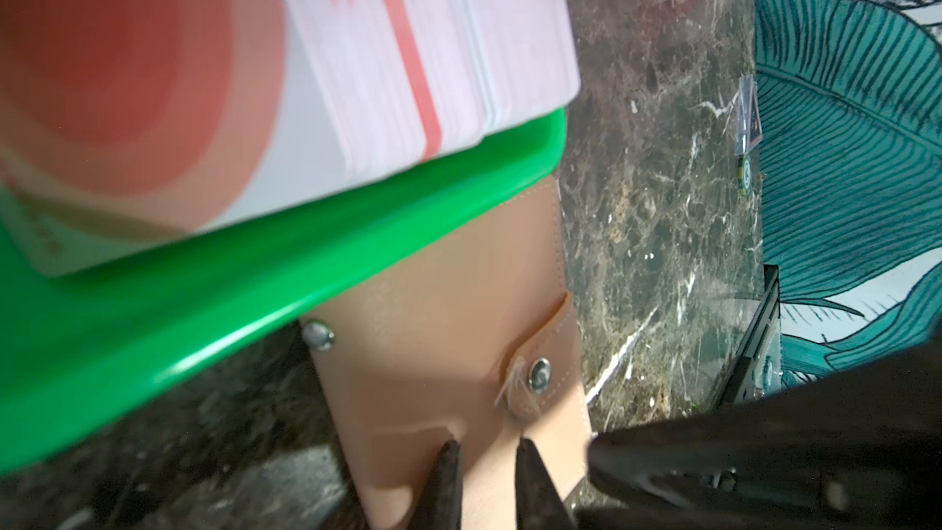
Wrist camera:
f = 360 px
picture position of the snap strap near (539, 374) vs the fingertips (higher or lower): higher
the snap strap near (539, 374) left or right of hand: right
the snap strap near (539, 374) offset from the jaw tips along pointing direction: 1.8 cm
